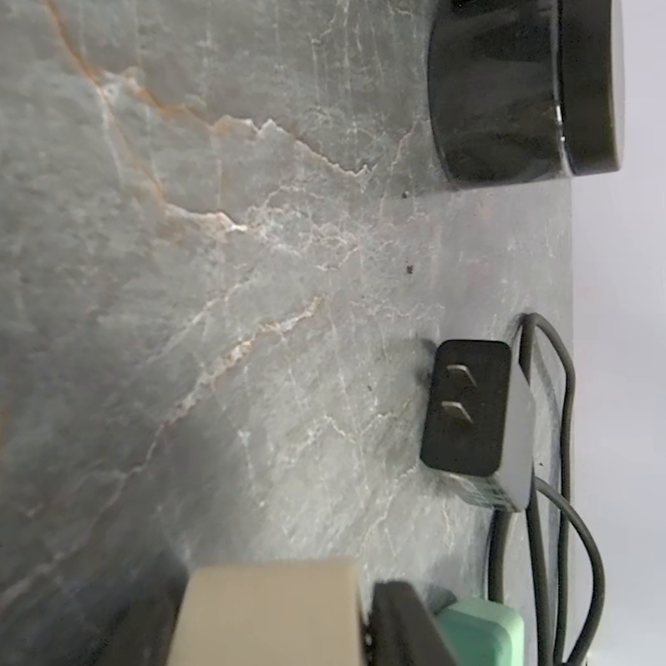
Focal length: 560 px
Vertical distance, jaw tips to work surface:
0.017 metres
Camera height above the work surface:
0.073 metres
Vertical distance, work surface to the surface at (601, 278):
0.016 metres
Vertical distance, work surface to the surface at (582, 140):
0.048 metres
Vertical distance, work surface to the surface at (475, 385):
0.016 metres
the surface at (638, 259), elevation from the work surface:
0.046 metres
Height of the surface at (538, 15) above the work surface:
0.037 metres
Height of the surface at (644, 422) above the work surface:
0.049 metres
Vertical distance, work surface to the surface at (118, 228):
0.000 metres
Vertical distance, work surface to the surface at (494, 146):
0.020 metres
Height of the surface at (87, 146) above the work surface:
0.000 metres
